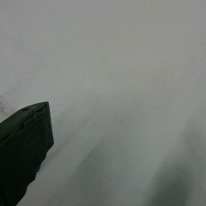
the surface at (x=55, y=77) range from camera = 15.8 cm
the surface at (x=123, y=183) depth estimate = 11.2 cm
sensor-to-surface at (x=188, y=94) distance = 14.6 cm
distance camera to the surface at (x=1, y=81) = 15.7 cm
